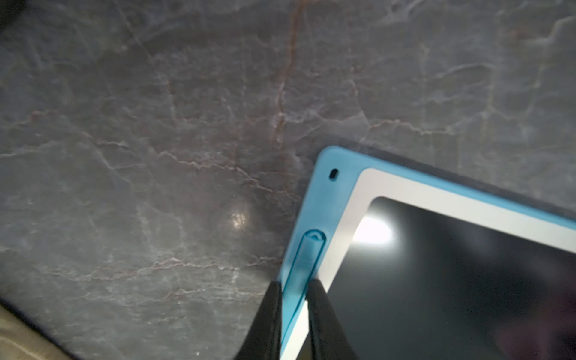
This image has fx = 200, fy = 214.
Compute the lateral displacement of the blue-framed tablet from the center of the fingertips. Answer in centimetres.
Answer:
6.7 cm right
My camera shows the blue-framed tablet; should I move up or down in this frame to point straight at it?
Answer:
up
